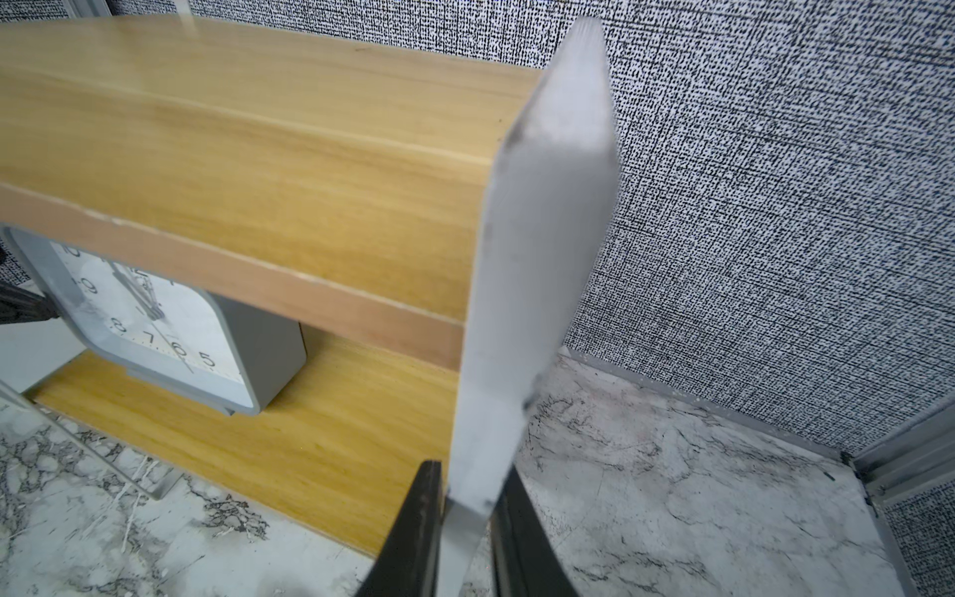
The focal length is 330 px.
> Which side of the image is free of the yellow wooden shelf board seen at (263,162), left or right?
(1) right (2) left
1
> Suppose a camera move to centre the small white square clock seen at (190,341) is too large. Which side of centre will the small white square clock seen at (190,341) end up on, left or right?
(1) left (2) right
2
